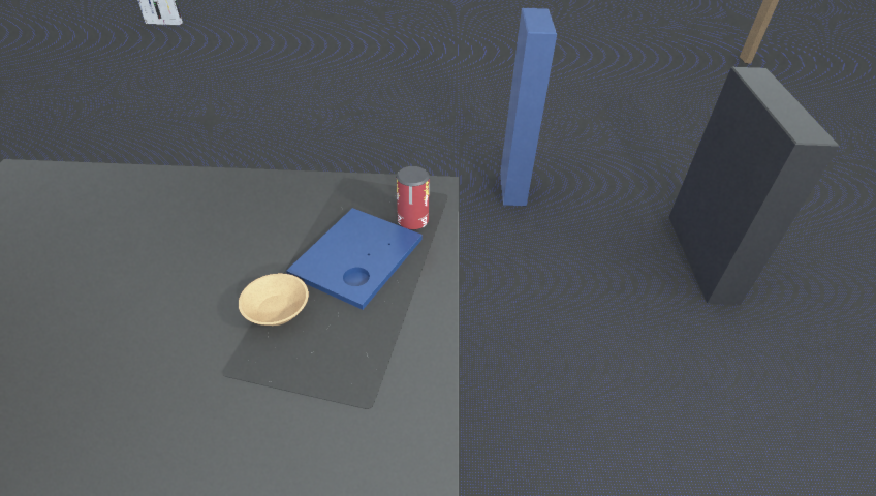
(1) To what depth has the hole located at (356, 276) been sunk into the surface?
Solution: 1.3 centimetres
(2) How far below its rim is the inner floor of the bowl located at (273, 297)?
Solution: 3.0 centimetres
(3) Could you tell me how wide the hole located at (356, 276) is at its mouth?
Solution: 5.0 centimetres
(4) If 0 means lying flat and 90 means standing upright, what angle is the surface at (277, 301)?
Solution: 1 deg
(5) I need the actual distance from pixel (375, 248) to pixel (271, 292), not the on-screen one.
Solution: 21.7 centimetres
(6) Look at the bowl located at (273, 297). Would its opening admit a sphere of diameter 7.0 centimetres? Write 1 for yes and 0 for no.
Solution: 1
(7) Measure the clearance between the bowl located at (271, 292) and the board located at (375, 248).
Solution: 2.6 centimetres
